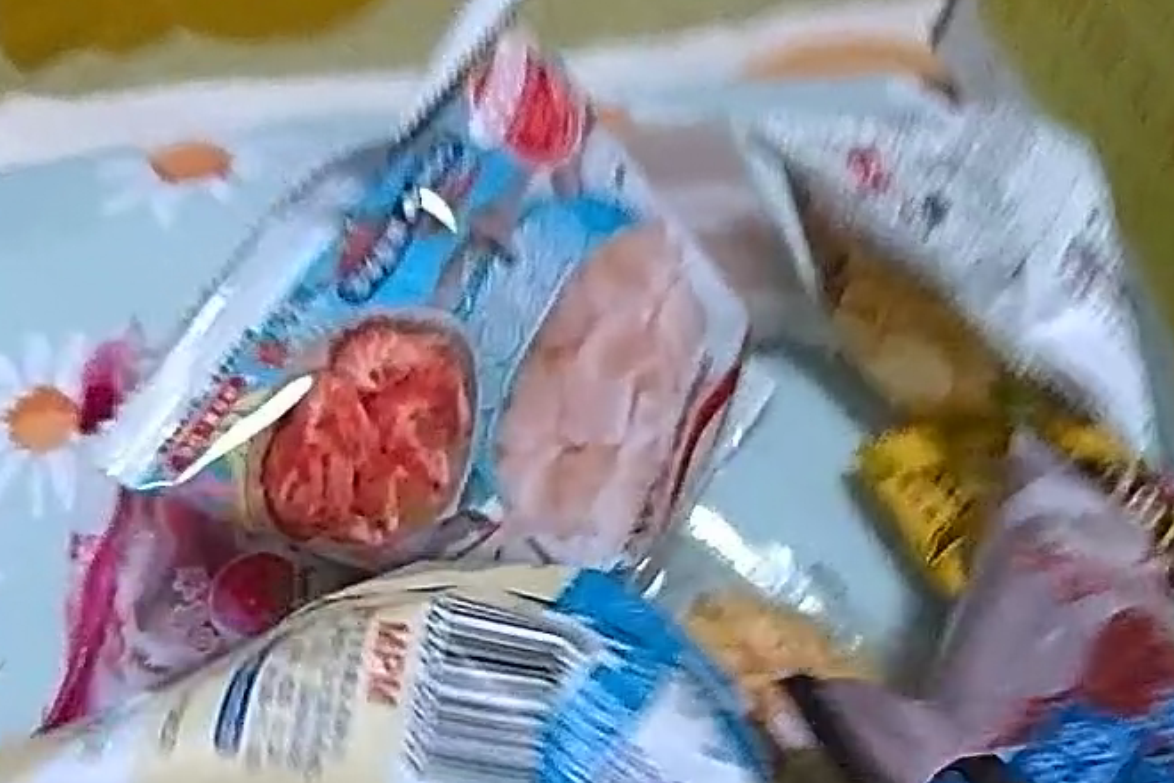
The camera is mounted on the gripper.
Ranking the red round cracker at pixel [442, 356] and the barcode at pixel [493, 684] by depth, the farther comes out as the red round cracker.
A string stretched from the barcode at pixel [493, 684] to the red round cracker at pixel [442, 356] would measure 6 cm.
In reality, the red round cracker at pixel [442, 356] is 3 cm wide.
